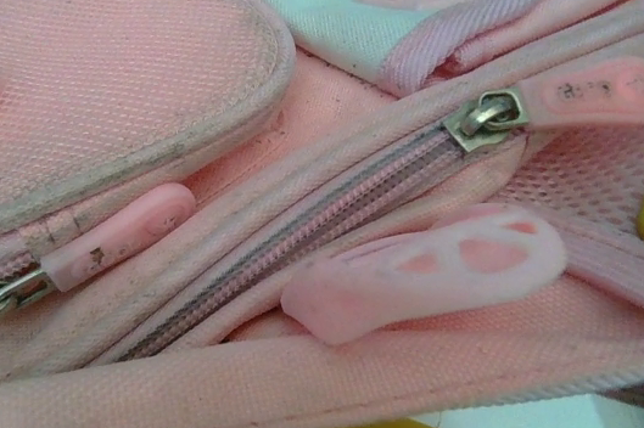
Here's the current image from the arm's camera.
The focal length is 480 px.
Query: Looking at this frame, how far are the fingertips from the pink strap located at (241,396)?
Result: 30 millimeters
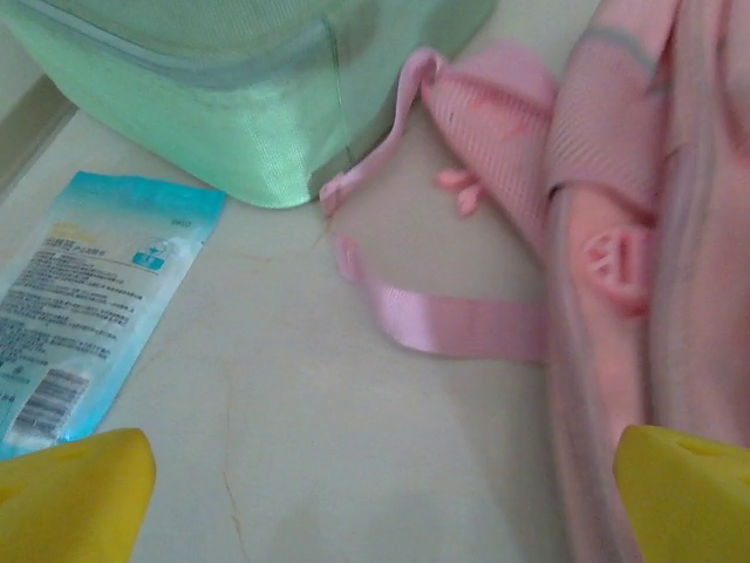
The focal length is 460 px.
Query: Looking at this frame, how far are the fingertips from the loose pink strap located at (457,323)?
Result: 120 millimeters
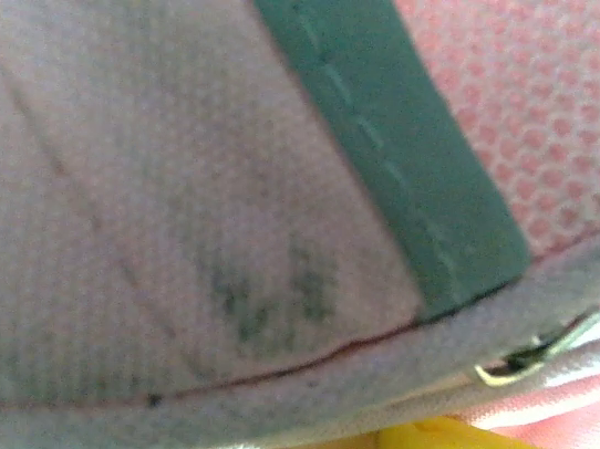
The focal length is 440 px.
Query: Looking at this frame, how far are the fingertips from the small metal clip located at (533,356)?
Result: 50 millimeters
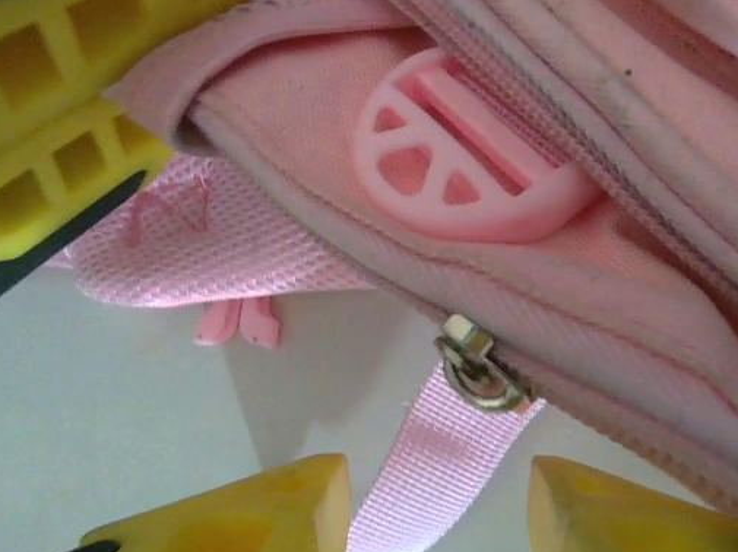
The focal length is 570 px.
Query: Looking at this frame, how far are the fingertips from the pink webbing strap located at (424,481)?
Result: 34 millimeters
